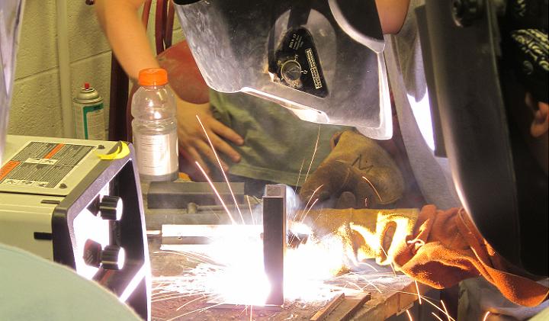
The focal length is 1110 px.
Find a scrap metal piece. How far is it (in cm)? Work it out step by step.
Pixel: (274, 241)
Opposite edges: (274, 184), (277, 305)
Apparent span = √((277 - 274)² + (305 - 184)²) = 121 px
Physical span ≈ 16.5 cm
Distance = focal length × physical span / apparent span = 1110 × 16.5 / 121 = 151.4 cm
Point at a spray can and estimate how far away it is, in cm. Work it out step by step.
Pixel: (88, 114)
Opposite edges: (85, 82), (91, 139)
Apparent span = √((91 - 85)² + (139 - 82)²) = 57 px
Physical span ≈ 12.8 cm
Distance = focal length × physical span / apparent span = 1110 × 12.8 / 57 = 249.3 cm
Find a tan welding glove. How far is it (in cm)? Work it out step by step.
Pixel: (364, 229)
Opposite edges: (296, 219), (410, 232)
Apparent span = √((410 - 296)² + (232 - 219)²) = 115 px
Physical span ≈ 16.9 cm
Distance = focal length × physical span / apparent span = 1110 × 16.9 / 115 = 163.1 cm
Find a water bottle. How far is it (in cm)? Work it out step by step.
Pixel: (155, 127)
Opposite edges: (151, 68), (158, 181)
Apparent span = √((158 - 151)² + (181 - 68)²) = 113 px
Physical span ≈ 18.8 cm
Distance = focal length × physical span / apparent span = 1110 × 18.8 / 113 = 184.7 cm
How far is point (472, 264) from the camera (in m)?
1.564
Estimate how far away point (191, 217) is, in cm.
171.1
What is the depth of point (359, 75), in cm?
128.7
